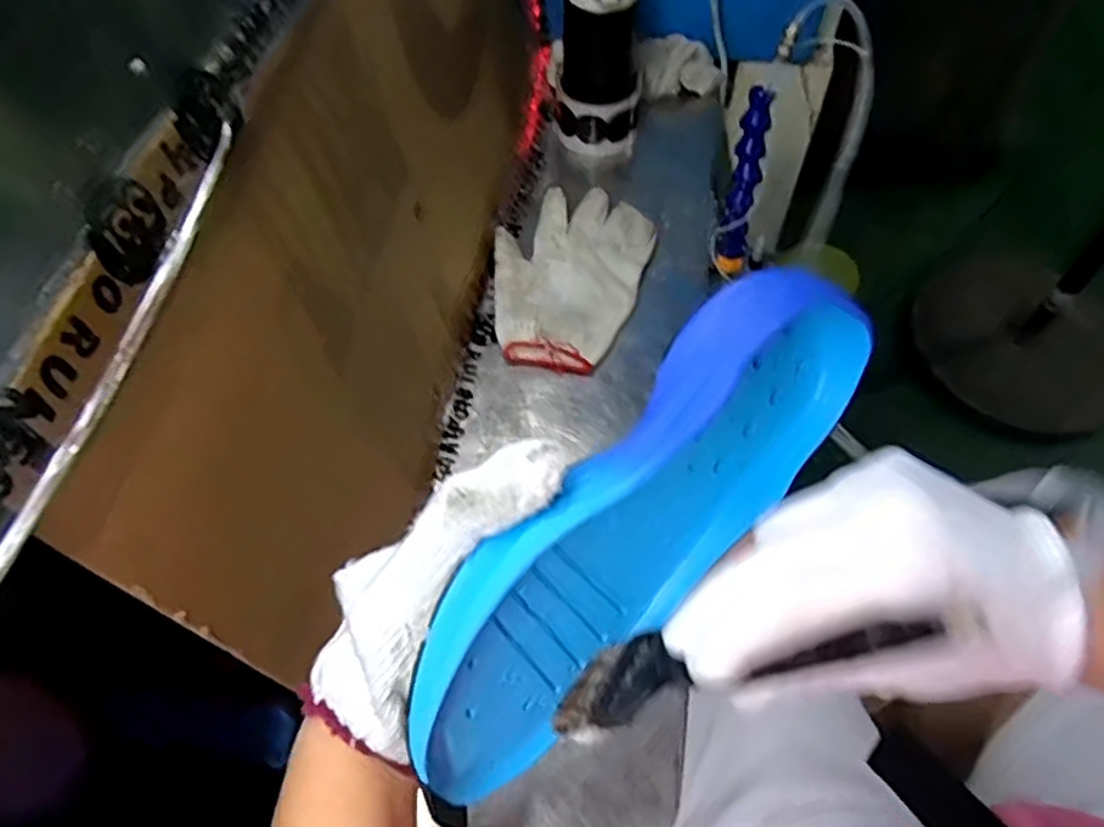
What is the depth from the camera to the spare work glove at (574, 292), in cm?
65.6
